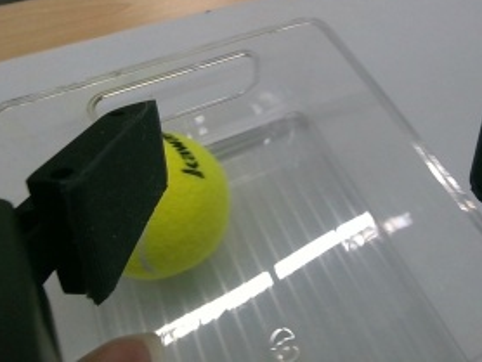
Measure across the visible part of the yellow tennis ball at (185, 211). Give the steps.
Real size ≈ 5.7 cm
Edges: (167, 278), (204, 148)
Size in the image = √((204 − 167)² + (278 − 148)²) = 135 px
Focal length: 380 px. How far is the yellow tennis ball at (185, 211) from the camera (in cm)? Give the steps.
Depth = focal length × real size ÷ size in the image = 380 × 5.7 ÷ 135 = 16.0 cm
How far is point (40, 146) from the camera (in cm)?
22.0
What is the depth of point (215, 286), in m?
0.186
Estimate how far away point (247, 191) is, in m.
0.217
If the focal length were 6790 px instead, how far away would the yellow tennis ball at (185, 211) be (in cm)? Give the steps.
Depth = focal length × real size ÷ size in the image = 6790 × 5.7 ÷ 135 = 286.7 cm
